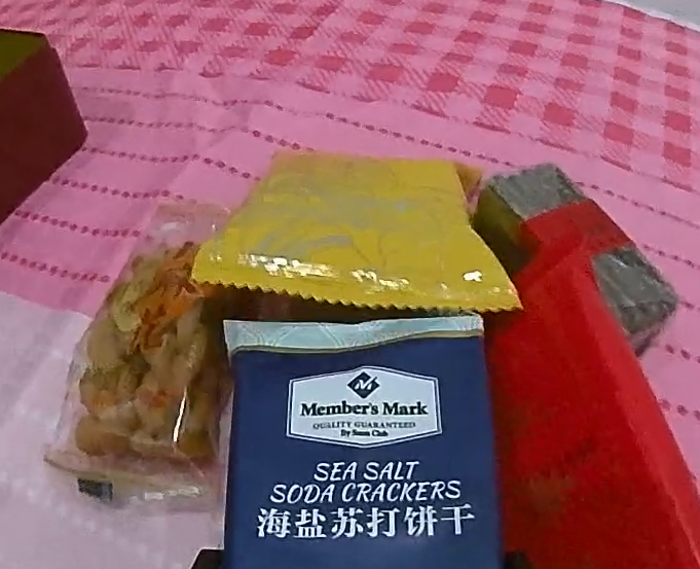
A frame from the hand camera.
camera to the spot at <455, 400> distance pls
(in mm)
Roughly 120 mm
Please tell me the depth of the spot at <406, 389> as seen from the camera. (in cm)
Roughly 12.2 cm
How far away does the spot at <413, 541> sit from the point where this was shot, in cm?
Roughly 10.2 cm
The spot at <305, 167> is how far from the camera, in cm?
Roughly 18.5 cm
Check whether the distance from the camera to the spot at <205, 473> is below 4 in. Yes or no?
No
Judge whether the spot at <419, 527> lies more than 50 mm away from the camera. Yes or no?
Yes
